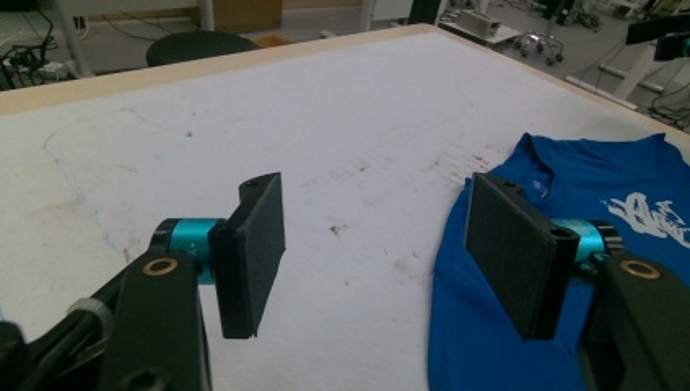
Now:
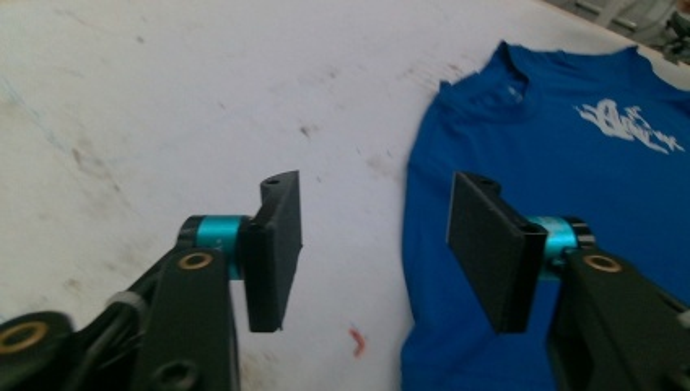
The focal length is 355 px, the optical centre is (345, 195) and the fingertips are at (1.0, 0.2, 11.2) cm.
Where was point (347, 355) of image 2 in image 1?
out of view
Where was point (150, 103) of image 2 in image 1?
[194, 199]
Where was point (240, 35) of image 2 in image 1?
[278, 128]
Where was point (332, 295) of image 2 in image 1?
out of view
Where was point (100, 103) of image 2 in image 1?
[150, 200]
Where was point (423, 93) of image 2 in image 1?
[449, 188]
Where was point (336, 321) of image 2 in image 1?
out of view
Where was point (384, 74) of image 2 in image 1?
[411, 166]
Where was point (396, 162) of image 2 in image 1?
[422, 264]
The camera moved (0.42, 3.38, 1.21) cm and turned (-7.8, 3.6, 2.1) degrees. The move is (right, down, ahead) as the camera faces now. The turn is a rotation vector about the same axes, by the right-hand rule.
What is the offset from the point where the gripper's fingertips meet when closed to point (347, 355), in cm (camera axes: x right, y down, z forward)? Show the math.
Match in image 1: out of view, so can't triangulate
Estimated depth ≈ 14.9 cm
Right of the camera = (x − centre x) × depth / focal length = (347 − 345) × 14.9 / 355 = 0.1 cm
Down from the camera = (y − centre y) × depth / focal length = (355 − 195) × 14.9 / 355 = 6.7 cm
Offset = (right, down, depth) − fingertips = (0.1, 6.7, 14.9) − (1.0, 0.2, 11.2) = (-0.9, 6.5, 3.7) cm
Between the fingers? no
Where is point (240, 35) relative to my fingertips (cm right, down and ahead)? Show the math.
Match in image 1: (278, 128)
Lens distortion: small
Corrected for the turn = (278, 128) rotated by (7.8, -3.6, -2.1) degrees = (248, 78)
Shift in y = 78 − 35 = 43 px
Pixels from centre = 78 − 195 = -117 px
Depth = (focal length × move down − pixels from centre × move ahead) / shift = (355 × 3.38 − (-117) × 1.21) / 43 = (1199.9 − (-141.57)) / 43 = 1341.47 / 43 = 31.2 cm
Right of the camera ≈ -9.3 cm
Down from the camera ≈ -14.2 cm
Offset = (right, down, depth) − fingertips = (-9.3, -14.2, 31.2) − (1.0, 0.2, 11.2) = (-10.3, -14.4, 20.0) cm
Between the fingers? no
